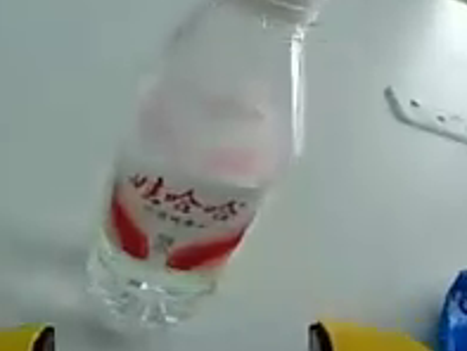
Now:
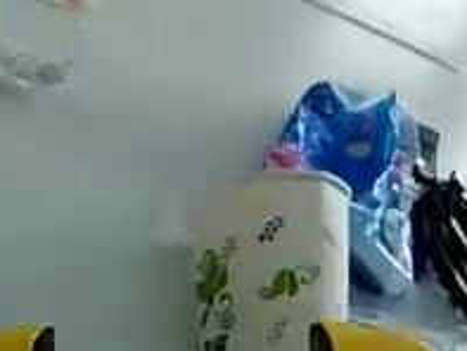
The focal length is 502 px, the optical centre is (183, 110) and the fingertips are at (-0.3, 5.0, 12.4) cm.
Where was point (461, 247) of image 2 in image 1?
out of view
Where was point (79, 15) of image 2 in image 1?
[212, 280]
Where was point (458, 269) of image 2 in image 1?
out of view
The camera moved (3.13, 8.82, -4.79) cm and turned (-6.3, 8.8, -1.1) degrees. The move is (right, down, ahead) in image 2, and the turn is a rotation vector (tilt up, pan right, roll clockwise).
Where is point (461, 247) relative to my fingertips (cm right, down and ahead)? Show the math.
Match in image 1: out of view, so can't triangulate
Depth: about 27.5 cm
Right of the camera: about 17.6 cm
Down from the camera: about 8.7 cm
From the fingertips = (right, down, depth) - fingertips = (17.6, 8.7, 27.5) - (-0.3, 5.0, 12.4) = (17.9, 3.7, 15.1) cm
Between the fingers? no
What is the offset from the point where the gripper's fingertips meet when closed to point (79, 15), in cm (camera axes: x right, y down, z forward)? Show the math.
Match in image 1: (212, 280)
Lens distortion: small
With the camera's turn undone = (212, 280) rotated by (6.3, -8.8, 1.1) degrees = (132, 221)
Disparity in y = 221 - 15 = 206 px
Pixels from centre = 221 - 110 = 111 px
Depth = (focal length * move down - pixels from centre * move ahead) / disparity = (502 * 8.82 - 111 * (-4.79)) / 206 = (4427.64 - (-531.69)) / 206 = 4959.33 / 206 = 24.1 cm
Right of the camera: about -5.1 cm
Down from the camera: about -4.7 cm
From the fingertips = (right, down, depth) - fingertips = (-5.1, -4.7, 24.1) - (-0.3, 5.0, 12.4) = (-4.8, -9.7, 11.7) cm
Between the fingers? no
